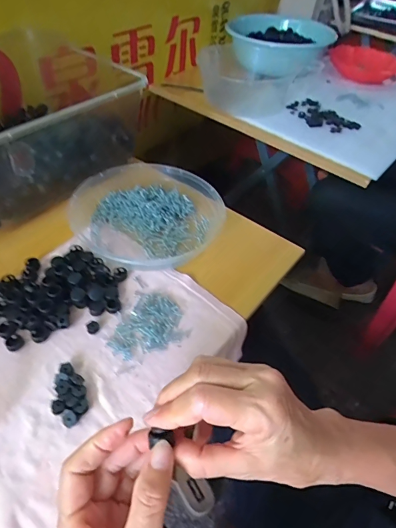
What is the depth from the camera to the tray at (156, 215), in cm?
53.2
